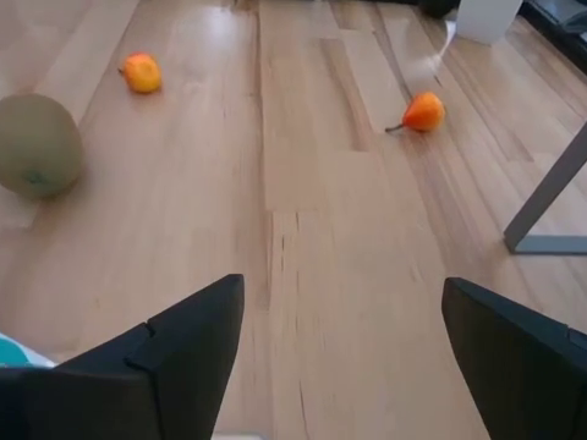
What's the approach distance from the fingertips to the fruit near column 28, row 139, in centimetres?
12.7
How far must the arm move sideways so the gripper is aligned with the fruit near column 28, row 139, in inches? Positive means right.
-6.7
